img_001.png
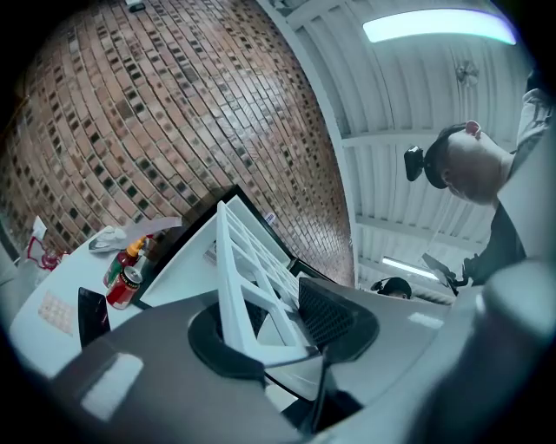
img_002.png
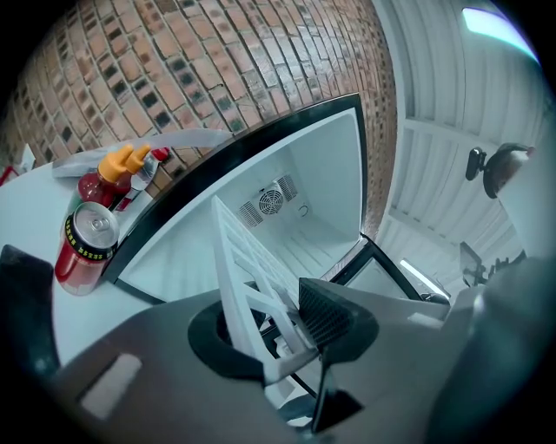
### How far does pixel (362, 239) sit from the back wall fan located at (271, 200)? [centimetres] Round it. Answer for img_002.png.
Approximately 32 centimetres.

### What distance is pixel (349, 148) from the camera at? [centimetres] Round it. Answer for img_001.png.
Its depth is about 160 centimetres.

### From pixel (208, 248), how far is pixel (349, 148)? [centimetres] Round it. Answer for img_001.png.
About 204 centimetres, straight-line.

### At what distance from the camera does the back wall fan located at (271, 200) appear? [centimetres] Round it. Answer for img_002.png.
I'd say 40 centimetres.

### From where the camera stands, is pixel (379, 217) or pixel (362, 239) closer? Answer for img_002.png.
That's pixel (362, 239).

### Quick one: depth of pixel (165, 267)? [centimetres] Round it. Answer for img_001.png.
Maybe 27 centimetres.

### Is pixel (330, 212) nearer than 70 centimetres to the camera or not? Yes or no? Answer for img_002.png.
Yes.

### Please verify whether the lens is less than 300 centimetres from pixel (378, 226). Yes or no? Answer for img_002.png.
Yes.

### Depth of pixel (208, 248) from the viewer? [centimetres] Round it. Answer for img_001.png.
Approximately 53 centimetres.

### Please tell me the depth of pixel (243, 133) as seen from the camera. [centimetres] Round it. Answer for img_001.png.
I'd estimate 66 centimetres.

